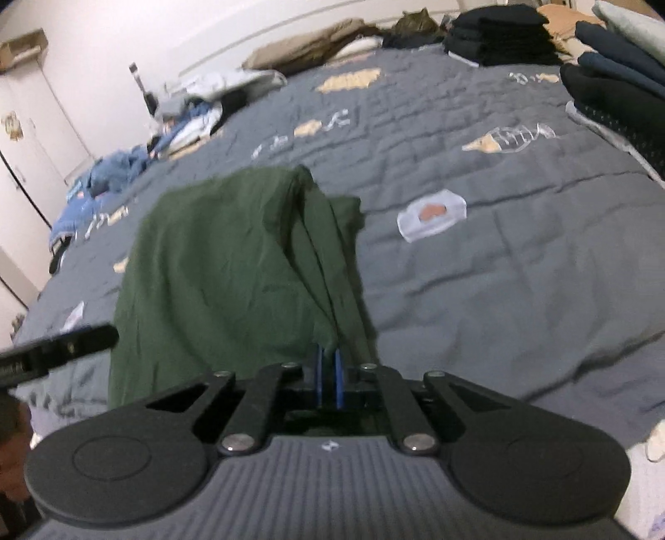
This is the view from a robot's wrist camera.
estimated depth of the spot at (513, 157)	27.7cm
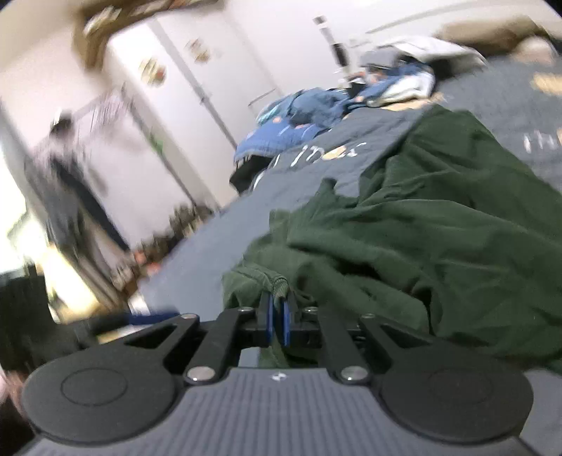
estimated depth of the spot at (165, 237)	203.3cm
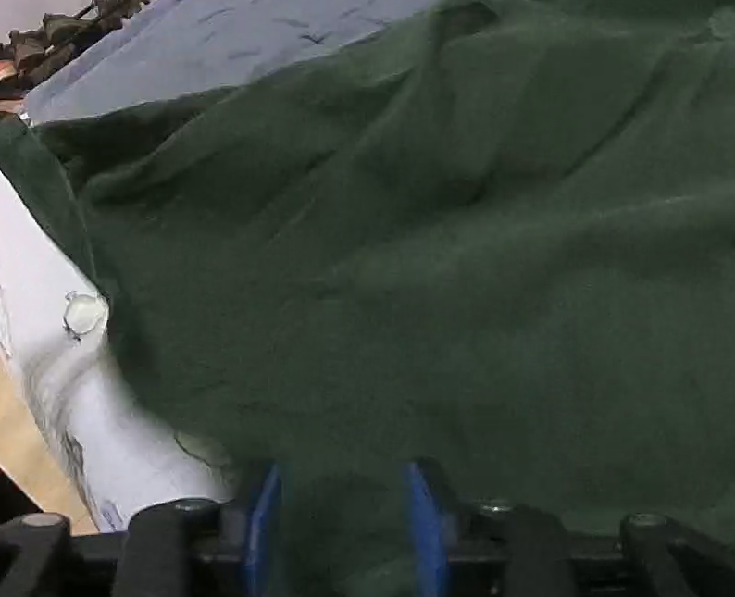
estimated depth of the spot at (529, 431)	22.1cm
